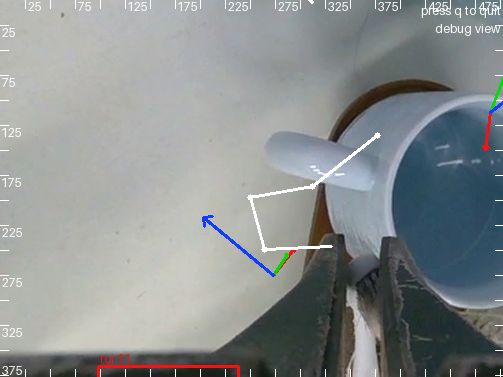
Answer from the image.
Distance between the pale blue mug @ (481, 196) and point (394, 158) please Approximately 98 mm.
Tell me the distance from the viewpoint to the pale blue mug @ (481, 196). Approximately 297 mm.
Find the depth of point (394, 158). Approximately 226 mm.
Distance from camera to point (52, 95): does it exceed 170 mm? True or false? True.
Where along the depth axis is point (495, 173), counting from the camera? Approximately 287 mm.
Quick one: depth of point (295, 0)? Approximately 332 mm.
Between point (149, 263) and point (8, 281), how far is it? Approximately 68 mm.
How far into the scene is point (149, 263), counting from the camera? Approximately 334 mm.
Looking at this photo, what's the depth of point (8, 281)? Approximately 328 mm.
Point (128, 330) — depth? Approximately 336 mm.
